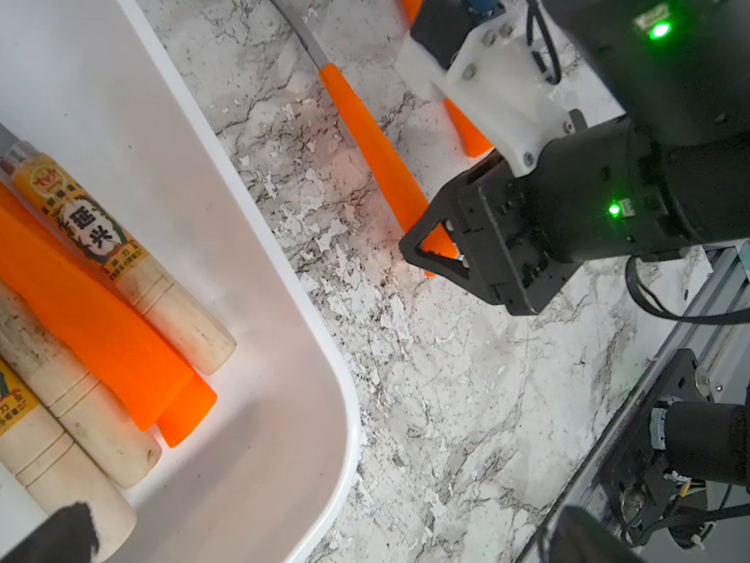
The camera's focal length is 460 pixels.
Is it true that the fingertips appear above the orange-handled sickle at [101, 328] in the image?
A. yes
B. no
B.
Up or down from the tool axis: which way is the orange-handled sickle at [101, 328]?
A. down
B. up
A.
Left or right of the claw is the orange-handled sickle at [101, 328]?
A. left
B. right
A.
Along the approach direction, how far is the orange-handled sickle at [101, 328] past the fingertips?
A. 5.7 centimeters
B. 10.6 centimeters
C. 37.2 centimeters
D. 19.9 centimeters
B.
